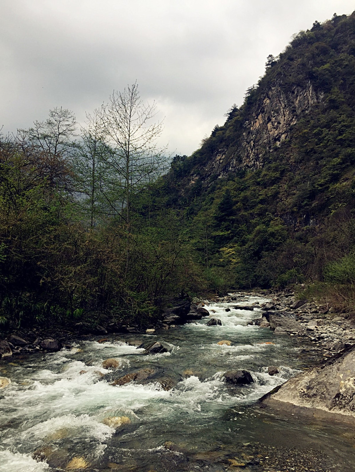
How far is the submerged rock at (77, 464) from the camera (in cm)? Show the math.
Edge pixels: (65, 466), (88, 463)
Physical size ≈ 29.3 cm
Apparent size = √((88 - 65)² + (466 - 463)²) = 23 px
Focal length ≈ 290 px
Depth = focal length · physical size / apparent size = 290 · 29.3 / 23 = 369.4 cm
